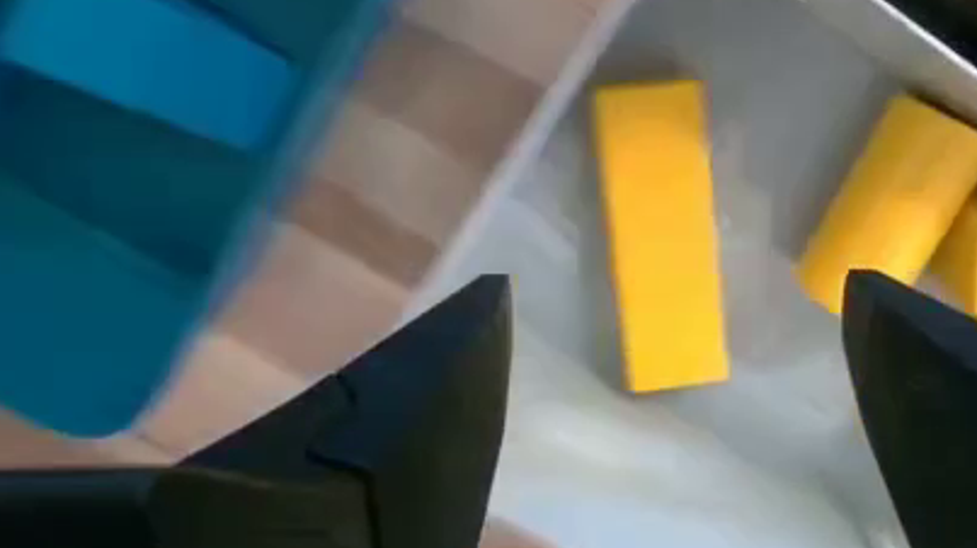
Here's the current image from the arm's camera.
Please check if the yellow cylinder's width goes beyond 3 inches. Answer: nope
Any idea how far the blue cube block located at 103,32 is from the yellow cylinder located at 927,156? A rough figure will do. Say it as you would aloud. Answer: nine inches
